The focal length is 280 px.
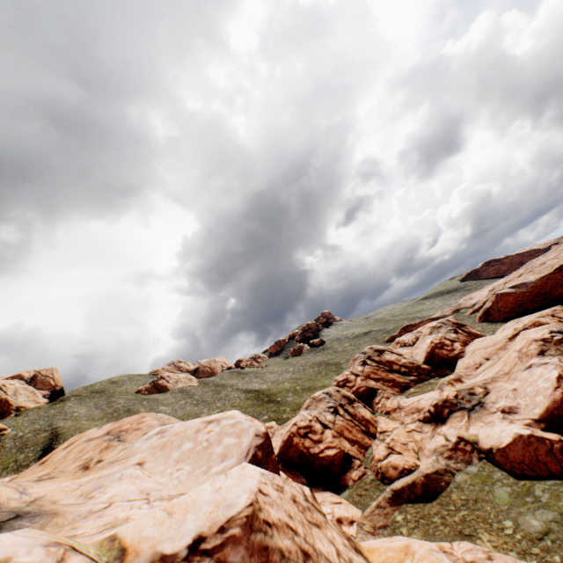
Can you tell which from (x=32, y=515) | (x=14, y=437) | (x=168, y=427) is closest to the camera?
(x=32, y=515)

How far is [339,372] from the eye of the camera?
214 ft

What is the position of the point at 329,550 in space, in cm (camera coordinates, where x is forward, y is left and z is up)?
(943, -161, -900)

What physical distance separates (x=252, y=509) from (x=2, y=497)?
11.8m

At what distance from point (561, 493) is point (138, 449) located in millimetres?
29133

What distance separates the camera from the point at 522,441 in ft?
77.4

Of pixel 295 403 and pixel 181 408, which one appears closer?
pixel 295 403

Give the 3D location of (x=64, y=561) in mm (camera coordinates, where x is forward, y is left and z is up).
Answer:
(6102, 4700, -6073)

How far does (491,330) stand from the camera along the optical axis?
5594 cm

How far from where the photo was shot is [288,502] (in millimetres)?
10320

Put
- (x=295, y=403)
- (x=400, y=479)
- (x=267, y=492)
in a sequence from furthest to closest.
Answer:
1. (x=295, y=403)
2. (x=400, y=479)
3. (x=267, y=492)

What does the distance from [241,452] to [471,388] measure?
3103 centimetres

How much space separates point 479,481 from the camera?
77.5 feet

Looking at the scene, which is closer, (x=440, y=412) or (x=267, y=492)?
(x=267, y=492)

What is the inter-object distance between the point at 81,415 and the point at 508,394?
85.7 metres

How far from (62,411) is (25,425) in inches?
290

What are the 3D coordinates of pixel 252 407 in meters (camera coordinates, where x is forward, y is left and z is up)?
(59.69, 6.06, -26.77)

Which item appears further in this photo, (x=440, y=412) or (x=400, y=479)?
(x=440, y=412)

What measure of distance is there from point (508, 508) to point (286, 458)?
66.3 ft

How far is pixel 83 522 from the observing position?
10445 millimetres

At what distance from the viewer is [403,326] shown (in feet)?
248

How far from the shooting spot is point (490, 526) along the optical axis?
19.8 metres

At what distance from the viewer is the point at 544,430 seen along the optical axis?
79.8ft
